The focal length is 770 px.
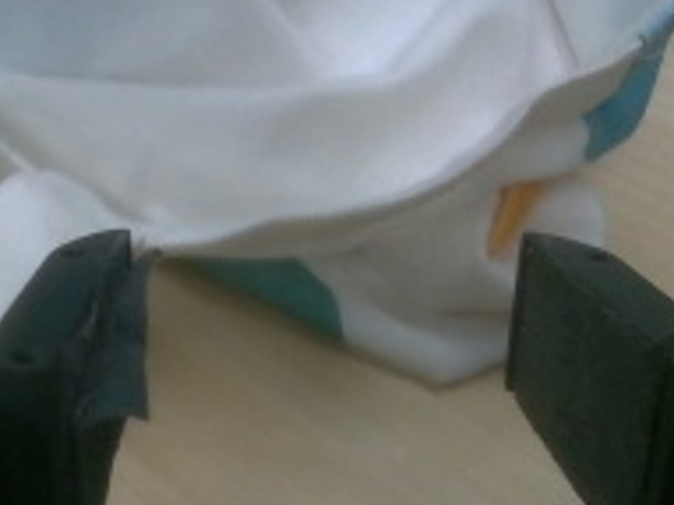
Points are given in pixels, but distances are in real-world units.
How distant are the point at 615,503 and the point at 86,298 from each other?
58mm

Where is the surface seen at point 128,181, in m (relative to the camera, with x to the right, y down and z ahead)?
(-0.044, -0.015, 0.159)

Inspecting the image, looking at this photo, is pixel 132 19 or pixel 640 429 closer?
pixel 640 429

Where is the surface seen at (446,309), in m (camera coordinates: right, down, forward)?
(0.024, 0.013, 0.179)

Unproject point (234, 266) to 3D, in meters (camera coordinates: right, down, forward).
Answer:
(-0.026, 0.003, 0.190)

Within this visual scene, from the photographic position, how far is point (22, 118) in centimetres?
16.1

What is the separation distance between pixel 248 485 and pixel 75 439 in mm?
106

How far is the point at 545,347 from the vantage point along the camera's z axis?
0.095m

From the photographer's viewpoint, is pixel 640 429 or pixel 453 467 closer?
pixel 640 429

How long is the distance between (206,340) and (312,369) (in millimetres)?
27

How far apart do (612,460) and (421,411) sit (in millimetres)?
102

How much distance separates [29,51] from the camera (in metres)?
0.171

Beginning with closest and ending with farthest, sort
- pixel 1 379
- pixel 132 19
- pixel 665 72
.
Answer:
pixel 1 379 → pixel 132 19 → pixel 665 72

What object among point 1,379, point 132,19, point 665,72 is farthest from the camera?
point 665,72

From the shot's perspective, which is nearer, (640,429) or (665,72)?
(640,429)

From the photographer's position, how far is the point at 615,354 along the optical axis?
0.081m

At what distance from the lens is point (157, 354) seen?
0.609ft

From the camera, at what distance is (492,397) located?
18.5 cm

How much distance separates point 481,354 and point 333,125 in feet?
0.213

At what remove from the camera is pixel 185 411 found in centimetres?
17.8

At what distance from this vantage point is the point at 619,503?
8.0cm

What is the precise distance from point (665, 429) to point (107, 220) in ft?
0.375

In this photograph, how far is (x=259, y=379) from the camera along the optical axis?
0.184 m
